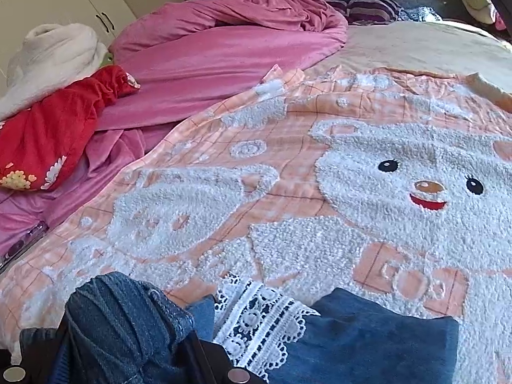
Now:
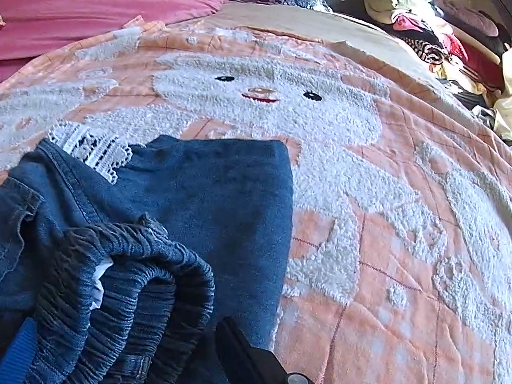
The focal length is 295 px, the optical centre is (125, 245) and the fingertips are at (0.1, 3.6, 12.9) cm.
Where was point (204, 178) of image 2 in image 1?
[374, 366]
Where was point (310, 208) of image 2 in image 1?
out of view
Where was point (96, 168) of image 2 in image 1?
[266, 340]
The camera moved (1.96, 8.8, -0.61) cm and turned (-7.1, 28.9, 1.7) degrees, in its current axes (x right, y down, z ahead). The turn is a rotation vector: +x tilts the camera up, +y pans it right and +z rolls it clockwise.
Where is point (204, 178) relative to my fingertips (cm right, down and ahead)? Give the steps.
Match in image 1: (374, 366)
Lens distortion: too large to triangulate
Estimated depth ≈ 17.1 cm
Right of the camera ≈ 4.8 cm
Down from the camera ≈ -4.1 cm
From the fingertips = (right, down, depth) - fingertips = (4.8, -4.1, 17.1) - (0.1, 3.6, 12.9) = (4.7, -7.7, 4.2) cm
Between the fingers? no
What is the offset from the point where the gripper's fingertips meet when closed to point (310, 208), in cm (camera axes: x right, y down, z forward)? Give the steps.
Match in image 1: out of view, so can't triangulate
Estimated depth ≈ 16.6 cm
Right of the camera ≈ 12.1 cm
Down from the camera ≈ -2.4 cm
From the fingertips = (right, down, depth) - fingertips = (12.1, -2.4, 16.6) - (0.1, 3.6, 12.9) = (12.0, -6.0, 3.7) cm
Between the fingers? no
